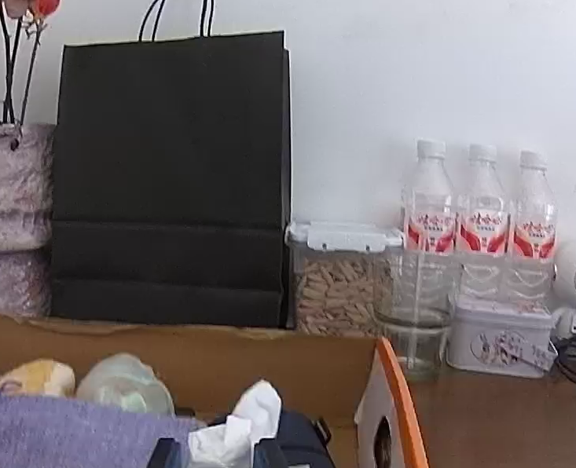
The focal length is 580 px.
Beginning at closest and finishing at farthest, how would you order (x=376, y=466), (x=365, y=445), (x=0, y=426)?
(x=0, y=426) < (x=376, y=466) < (x=365, y=445)

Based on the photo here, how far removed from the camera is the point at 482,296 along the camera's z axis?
608 mm

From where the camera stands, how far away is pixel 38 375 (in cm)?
34.7

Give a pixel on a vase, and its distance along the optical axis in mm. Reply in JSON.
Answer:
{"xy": [4, 211], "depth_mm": 608}

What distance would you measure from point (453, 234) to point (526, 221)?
0.298ft

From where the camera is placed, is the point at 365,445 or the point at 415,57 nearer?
the point at 365,445

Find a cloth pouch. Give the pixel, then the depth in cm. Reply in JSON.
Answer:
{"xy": [59, 439], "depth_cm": 25.8}

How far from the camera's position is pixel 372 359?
0.412m

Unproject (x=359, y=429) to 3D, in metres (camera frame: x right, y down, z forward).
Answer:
(0.052, 0.136, 0.394)

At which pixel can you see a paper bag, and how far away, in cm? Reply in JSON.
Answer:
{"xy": [169, 180], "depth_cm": 59.8}

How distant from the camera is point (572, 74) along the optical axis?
0.657 m

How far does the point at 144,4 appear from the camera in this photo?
694 mm

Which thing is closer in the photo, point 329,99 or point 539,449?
point 539,449

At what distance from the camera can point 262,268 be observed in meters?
0.592

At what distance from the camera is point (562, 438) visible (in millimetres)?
408

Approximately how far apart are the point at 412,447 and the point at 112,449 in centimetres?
13.9

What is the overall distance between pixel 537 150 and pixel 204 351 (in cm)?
48.7

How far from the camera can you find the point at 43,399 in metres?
0.277

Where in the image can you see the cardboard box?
(397, 415)

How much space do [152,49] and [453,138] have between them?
360mm

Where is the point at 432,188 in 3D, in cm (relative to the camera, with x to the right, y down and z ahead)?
(16.3, -5.3, 64.5)
